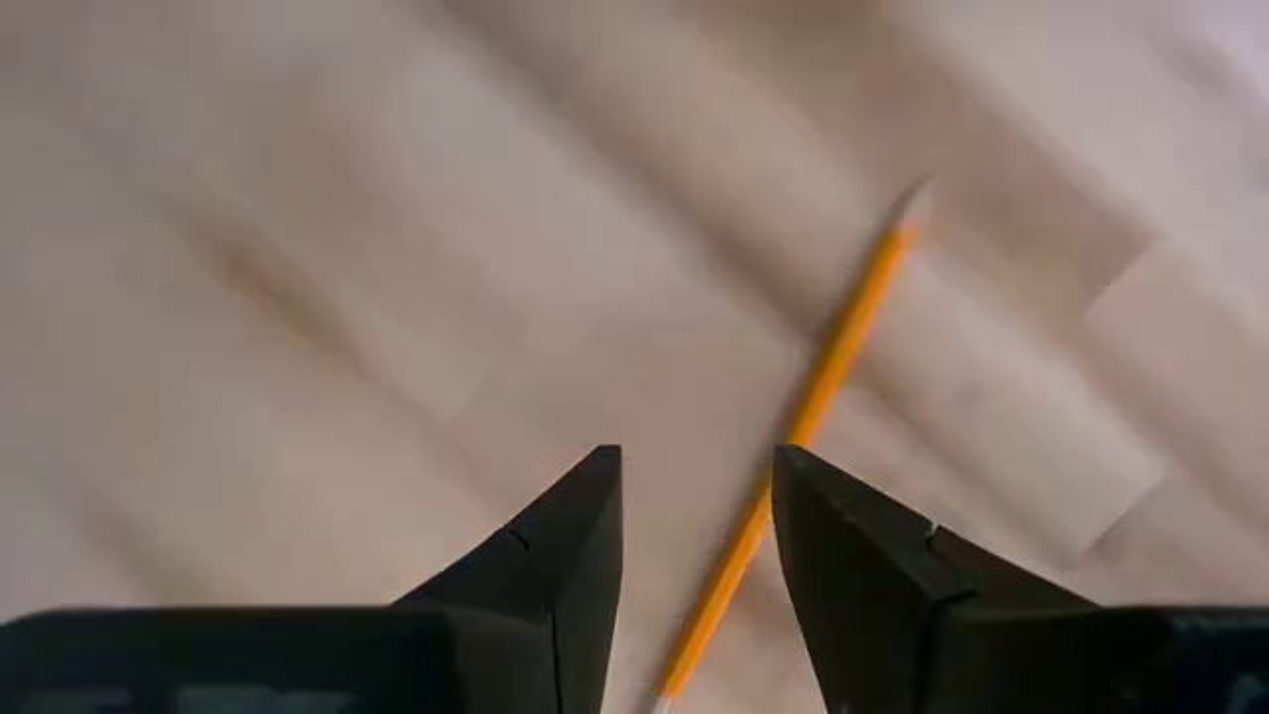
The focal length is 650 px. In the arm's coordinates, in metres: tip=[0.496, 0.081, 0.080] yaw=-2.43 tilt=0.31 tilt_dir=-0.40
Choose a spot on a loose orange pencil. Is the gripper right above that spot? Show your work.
Loose orange pencil: pixel (811, 409)
Where the gripper would land: (723, 401)
Offset right in the picture ~ 0.025 m
Offset up in the picture ~ -0.002 m
Picture right, in the arm's axes = (cos(yaw), sin(yaw)) = (cos(-2.43), sin(-2.43)) = (-0.757, -0.653)
Picture up, in the arm's axes = (-sin(yaw), cos(yaw)) = (0.653, -0.757)
Move = offset right * picture right + offset up * picture up = 0.025 * (-0.757, -0.653) + (-0.002) * (0.653, -0.757) = (-0.020, -0.015) m
Target = tip + move = (0.496, 0.081) + (-0.020, -0.015) = (0.476, 0.066) m
Length of the move = sqrt((-0.020)**2 + (-0.015)**2) = 0.025 m
Lined up (within 0.02 m)? 0.025 >= 0.02, so no
